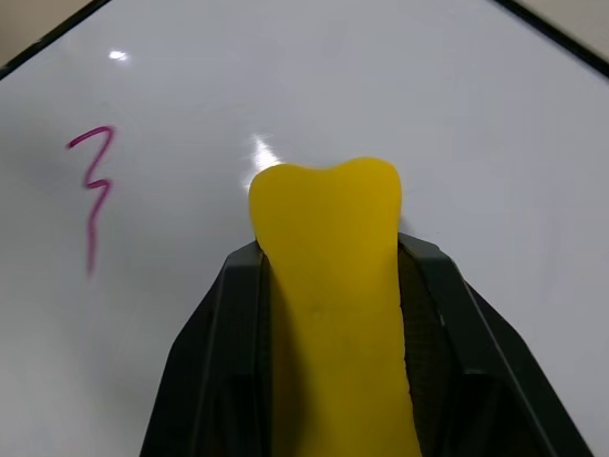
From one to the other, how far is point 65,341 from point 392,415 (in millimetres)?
85

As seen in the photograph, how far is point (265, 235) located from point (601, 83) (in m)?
0.096

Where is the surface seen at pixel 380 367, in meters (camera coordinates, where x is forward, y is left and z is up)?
(0.082, -0.014, -0.026)

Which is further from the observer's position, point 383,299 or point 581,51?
point 581,51

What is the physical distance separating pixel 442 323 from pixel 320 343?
2.4 cm

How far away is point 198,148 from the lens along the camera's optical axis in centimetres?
12.5

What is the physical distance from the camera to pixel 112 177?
126mm

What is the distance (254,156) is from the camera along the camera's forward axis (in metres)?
0.122

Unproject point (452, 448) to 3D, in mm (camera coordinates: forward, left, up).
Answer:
(68, -22, -34)

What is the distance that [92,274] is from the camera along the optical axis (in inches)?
4.64

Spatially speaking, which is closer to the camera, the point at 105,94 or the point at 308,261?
the point at 308,261

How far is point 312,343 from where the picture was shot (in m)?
0.084

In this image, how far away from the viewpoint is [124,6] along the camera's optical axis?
0.142m

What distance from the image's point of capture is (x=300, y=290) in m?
0.086

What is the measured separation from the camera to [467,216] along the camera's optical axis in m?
0.110

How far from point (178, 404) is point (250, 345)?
0.042ft
